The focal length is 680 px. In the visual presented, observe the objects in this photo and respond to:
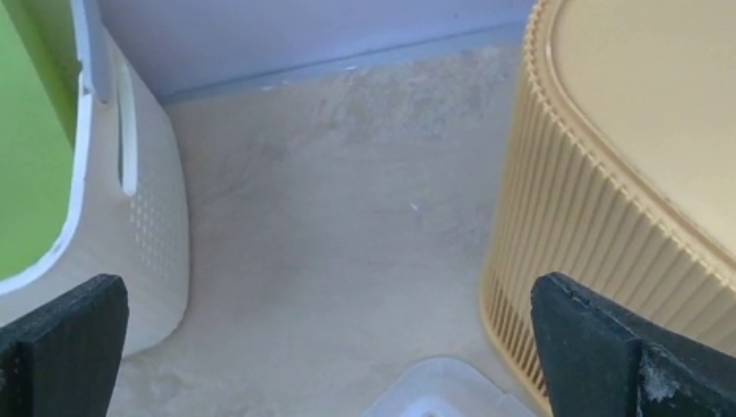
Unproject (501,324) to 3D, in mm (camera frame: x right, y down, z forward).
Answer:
(86, 75, 447)

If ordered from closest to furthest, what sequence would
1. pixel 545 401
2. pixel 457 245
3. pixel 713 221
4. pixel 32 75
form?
1. pixel 713 221
2. pixel 32 75
3. pixel 545 401
4. pixel 457 245

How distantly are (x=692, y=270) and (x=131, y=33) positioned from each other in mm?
506

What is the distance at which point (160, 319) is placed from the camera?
0.513m

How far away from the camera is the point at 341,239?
1.824ft

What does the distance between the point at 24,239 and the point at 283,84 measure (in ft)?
0.873

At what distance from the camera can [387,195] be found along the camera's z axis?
1.853 ft

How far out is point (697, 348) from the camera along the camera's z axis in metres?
0.103

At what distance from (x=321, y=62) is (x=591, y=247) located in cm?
41.7

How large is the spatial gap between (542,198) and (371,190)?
295 millimetres

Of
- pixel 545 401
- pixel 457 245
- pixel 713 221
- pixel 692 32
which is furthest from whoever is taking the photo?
pixel 457 245

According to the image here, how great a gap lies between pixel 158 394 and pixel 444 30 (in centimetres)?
39.6

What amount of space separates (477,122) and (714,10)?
1.091 feet

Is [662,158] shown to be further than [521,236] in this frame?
No

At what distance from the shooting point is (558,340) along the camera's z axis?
0.135 meters

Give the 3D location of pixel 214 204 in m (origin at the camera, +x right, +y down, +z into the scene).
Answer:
(-0.134, -0.003, 0.588)

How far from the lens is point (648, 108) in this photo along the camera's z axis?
23.8 centimetres

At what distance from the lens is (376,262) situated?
0.542m

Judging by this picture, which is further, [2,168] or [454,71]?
[454,71]

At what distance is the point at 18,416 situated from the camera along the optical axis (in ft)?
0.312

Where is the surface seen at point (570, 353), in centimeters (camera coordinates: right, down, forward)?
(3.7, 2.7, 12.8)

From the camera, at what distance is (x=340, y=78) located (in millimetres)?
622

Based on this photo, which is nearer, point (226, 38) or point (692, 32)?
point (692, 32)
